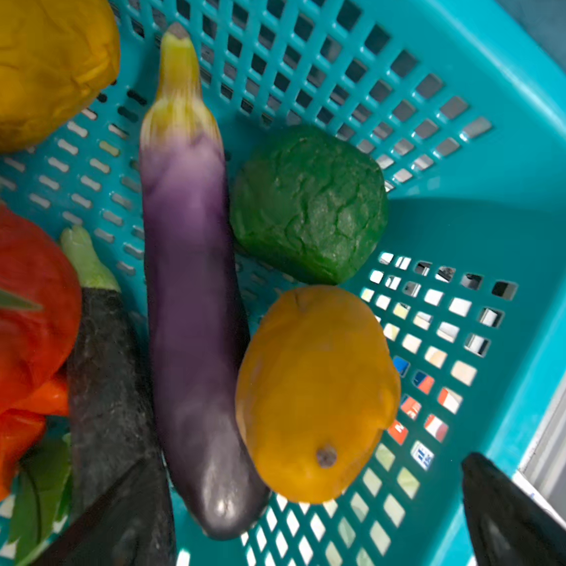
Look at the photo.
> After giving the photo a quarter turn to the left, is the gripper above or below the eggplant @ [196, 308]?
Above.
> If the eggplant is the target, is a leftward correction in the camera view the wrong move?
No.
